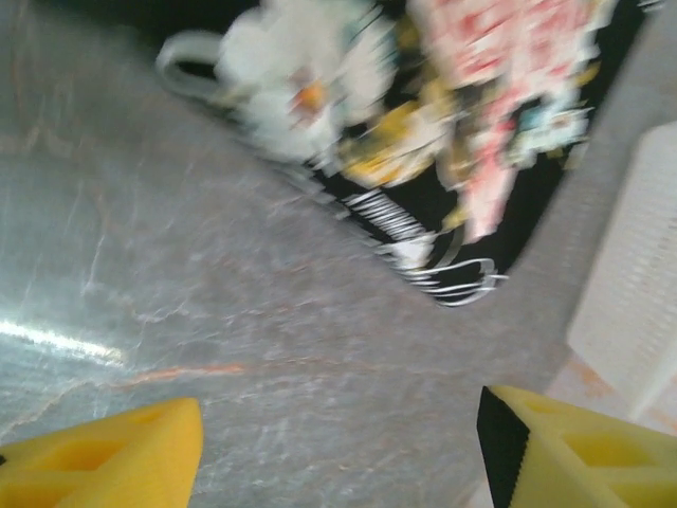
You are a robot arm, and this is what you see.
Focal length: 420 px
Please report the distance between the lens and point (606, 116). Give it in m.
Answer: 0.347 m
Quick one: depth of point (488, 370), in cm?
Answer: 42.2 cm
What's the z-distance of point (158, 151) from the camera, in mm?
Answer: 142 mm
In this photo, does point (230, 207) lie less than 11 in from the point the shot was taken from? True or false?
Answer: true
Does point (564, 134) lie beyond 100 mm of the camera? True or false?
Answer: true
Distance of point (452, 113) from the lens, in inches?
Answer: 6.2 in
